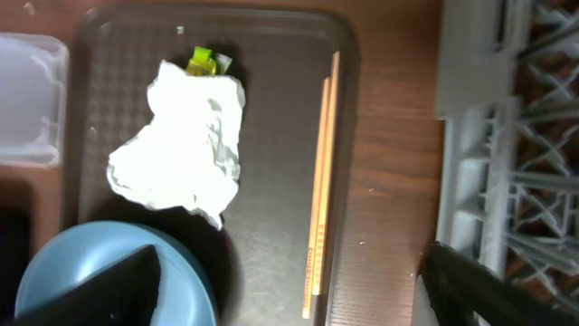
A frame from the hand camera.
Weighing the point at (540, 273) against the point at (23, 49) for camera distance, the nearer is the point at (540, 273).
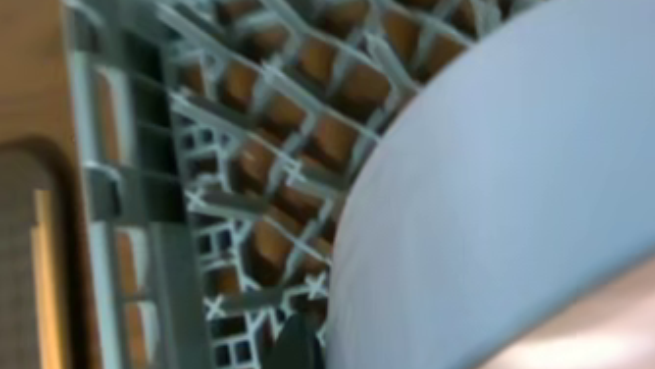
Weighing the point at (342, 97) against the point at (508, 210) for camera distance, the nearer is the point at (508, 210).
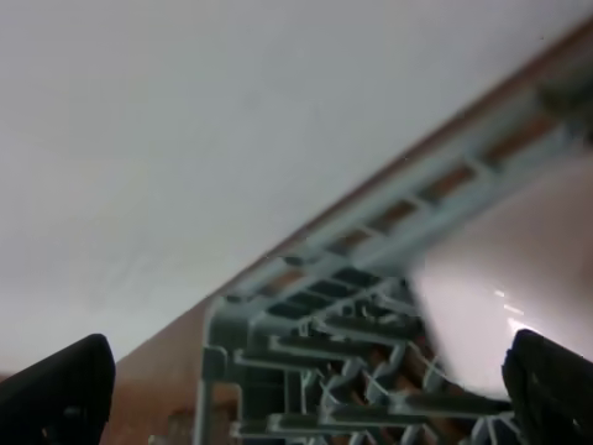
Weighing the point at (350, 279) against the point at (456, 153) for camera distance, the nearer is the point at (456, 153).
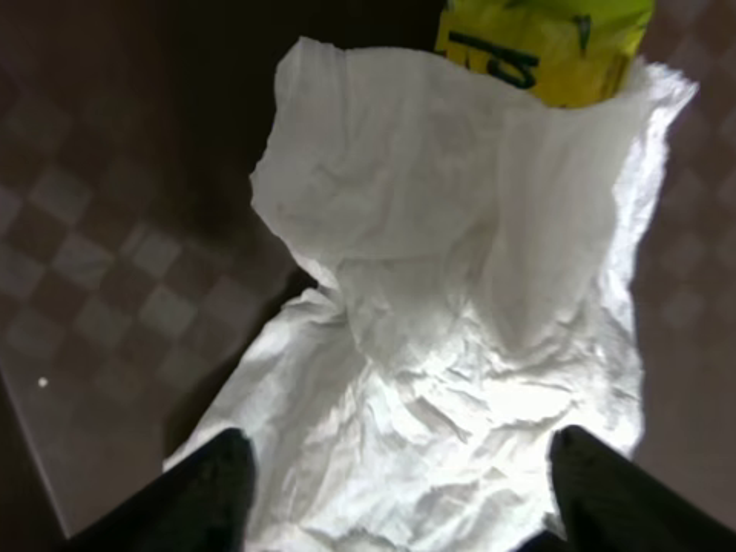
Weighing the point at (55, 275) against the point at (724, 477) for camera distance, the nearer is the point at (55, 275).
